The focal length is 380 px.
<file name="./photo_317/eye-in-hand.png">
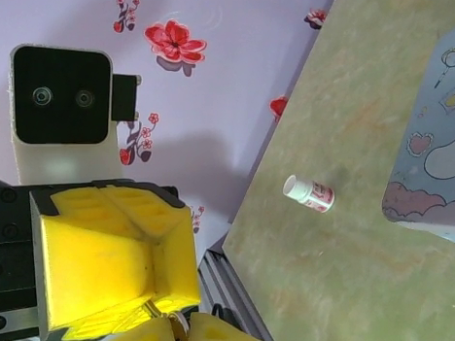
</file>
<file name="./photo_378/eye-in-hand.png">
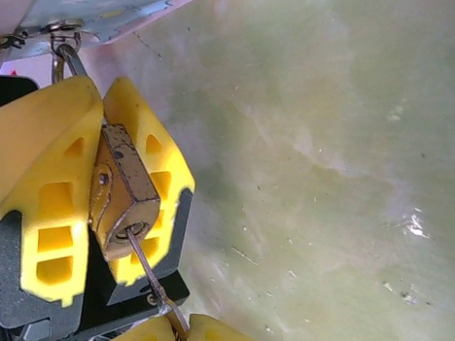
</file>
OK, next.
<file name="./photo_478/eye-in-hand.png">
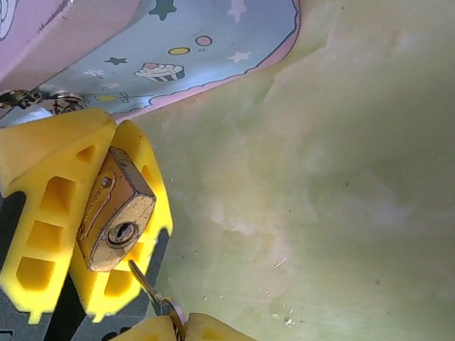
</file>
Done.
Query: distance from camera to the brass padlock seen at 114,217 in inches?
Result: 4.1 inches.
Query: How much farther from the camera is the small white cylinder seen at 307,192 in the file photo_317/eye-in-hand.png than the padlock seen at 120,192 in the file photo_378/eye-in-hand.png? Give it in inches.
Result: 12.7 inches.
